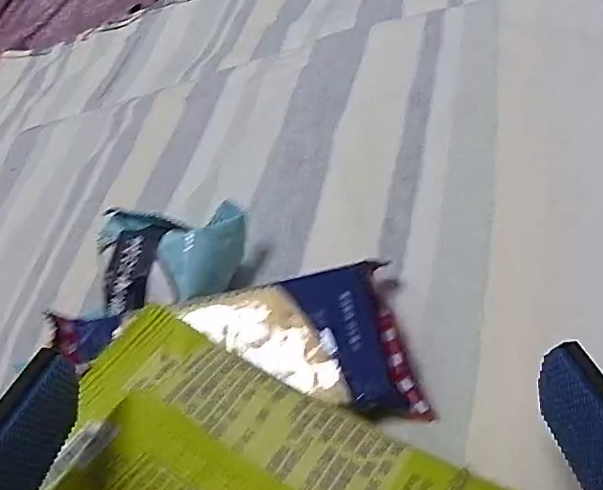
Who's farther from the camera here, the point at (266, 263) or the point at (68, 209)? The point at (68, 209).
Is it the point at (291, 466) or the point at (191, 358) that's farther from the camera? The point at (191, 358).
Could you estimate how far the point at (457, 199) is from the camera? 0.206 meters.
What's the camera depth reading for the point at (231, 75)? 0.339 meters.
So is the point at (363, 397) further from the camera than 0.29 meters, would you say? No.
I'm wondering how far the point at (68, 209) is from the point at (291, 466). 0.274 meters.
